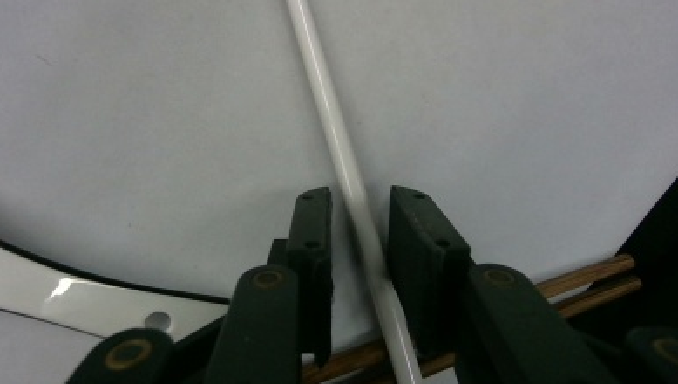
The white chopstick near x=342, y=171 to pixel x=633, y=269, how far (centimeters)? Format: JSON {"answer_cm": 10.1}
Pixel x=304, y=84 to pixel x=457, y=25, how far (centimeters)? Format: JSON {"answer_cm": 4.9}
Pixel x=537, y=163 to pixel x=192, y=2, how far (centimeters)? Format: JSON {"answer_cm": 11.2}
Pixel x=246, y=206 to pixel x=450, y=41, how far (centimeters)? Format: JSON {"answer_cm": 7.7}
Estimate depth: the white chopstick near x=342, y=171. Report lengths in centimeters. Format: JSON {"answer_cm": 11.0}
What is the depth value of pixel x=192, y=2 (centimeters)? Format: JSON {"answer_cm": 10.3}
